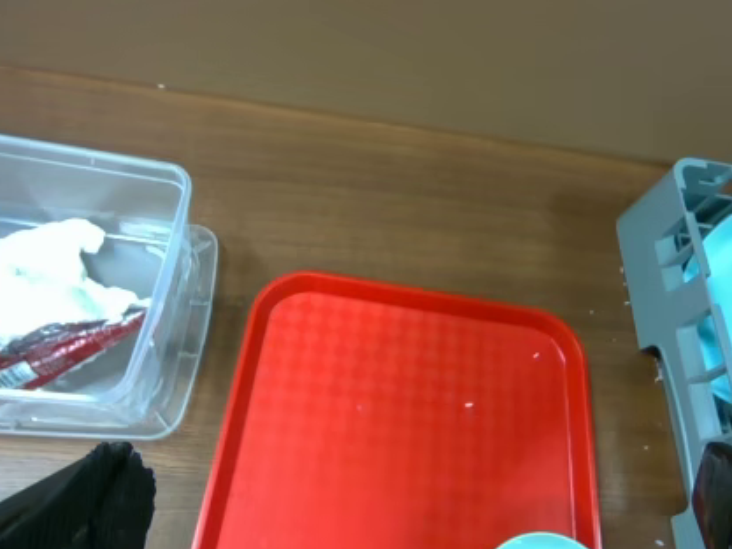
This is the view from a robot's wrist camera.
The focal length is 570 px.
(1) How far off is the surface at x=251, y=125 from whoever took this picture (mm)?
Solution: The depth of the surface at x=251, y=125 is 607 mm.
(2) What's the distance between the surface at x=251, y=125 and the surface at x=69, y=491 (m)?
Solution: The surface at x=251, y=125 and the surface at x=69, y=491 are 0.564 m apart.
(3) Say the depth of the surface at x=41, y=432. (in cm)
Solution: The surface at x=41, y=432 appears at a camera distance of 43.1 cm.
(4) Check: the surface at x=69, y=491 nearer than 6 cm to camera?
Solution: no
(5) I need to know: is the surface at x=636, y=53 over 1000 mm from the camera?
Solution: no
